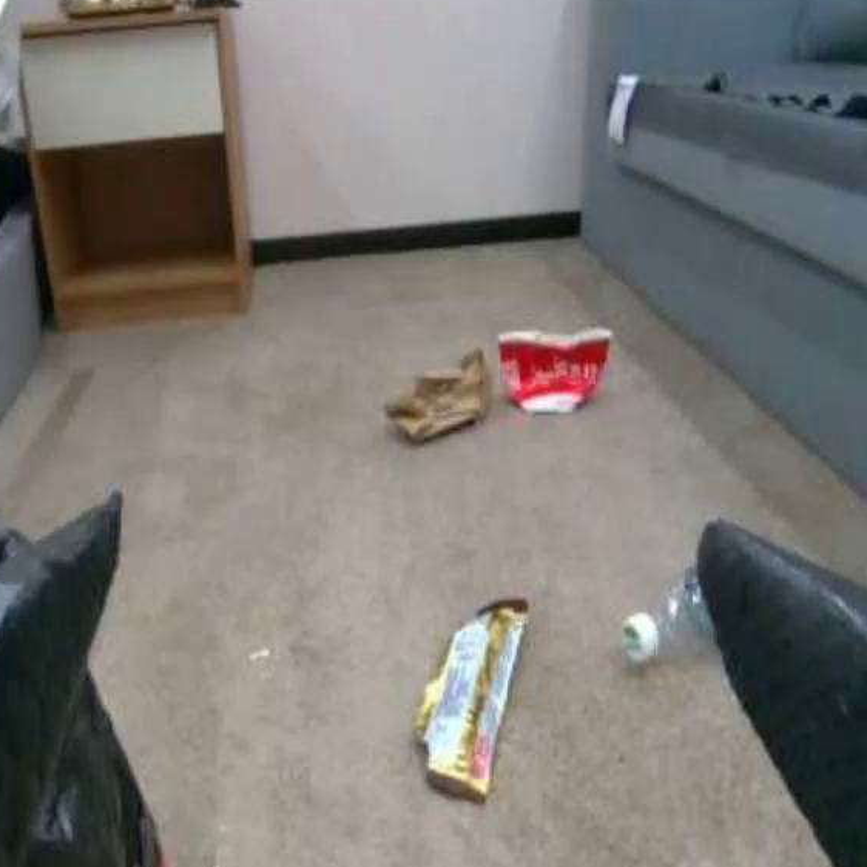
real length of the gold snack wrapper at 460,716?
It comes to about 176 millimeters.

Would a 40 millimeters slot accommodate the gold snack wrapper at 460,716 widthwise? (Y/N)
N

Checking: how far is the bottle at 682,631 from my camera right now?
723 millimeters, roughly.

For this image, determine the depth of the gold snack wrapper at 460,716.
It's about 657 millimeters away.

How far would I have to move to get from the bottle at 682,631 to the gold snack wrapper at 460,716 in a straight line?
Approximately 238 millimeters.

